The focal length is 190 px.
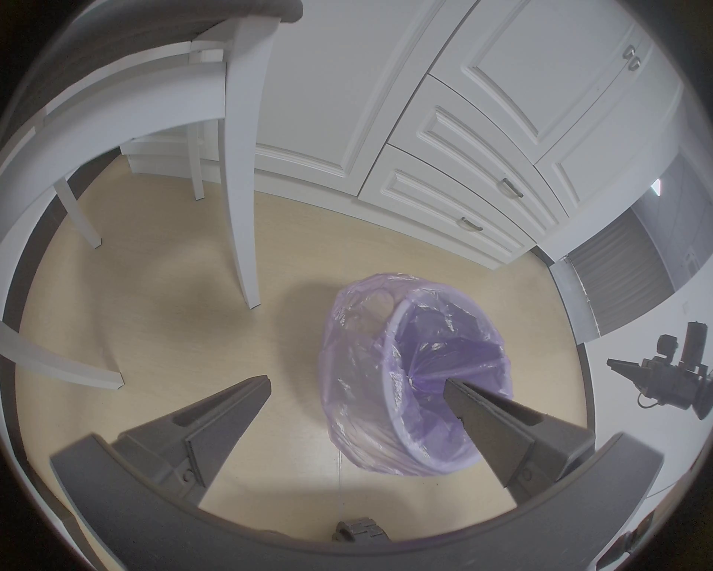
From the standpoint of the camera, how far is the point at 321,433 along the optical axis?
1.004 feet

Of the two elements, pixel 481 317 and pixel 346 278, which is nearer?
pixel 481 317

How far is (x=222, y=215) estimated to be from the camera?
431 millimetres

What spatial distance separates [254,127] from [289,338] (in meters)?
0.350

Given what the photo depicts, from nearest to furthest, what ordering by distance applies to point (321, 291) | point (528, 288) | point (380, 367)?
1. point (380, 367)
2. point (321, 291)
3. point (528, 288)

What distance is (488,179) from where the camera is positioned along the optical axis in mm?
438

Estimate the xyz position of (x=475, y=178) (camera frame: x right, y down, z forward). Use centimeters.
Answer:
(33.6, -30.2, 44.4)

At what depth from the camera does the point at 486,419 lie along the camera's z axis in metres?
0.053

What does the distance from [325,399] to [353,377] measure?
0.054 meters

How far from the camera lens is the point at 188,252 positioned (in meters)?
0.354

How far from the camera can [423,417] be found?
0.556ft

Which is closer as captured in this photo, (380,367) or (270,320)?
(380,367)

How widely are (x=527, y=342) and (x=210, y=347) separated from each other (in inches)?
48.40

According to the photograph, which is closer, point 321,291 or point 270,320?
point 270,320

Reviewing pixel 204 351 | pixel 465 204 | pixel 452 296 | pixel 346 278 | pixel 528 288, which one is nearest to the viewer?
pixel 452 296

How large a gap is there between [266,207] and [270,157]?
0.467 feet

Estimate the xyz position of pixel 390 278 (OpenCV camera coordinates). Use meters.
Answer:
(0.045, -0.010, 0.251)

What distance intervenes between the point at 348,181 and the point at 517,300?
104.6 centimetres

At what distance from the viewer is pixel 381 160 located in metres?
0.428

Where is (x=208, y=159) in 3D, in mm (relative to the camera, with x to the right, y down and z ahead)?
(-400, -345, 383)

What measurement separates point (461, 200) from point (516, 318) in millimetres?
688

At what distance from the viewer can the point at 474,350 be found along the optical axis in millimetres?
259

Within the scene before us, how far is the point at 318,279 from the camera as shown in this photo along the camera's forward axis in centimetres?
45.9
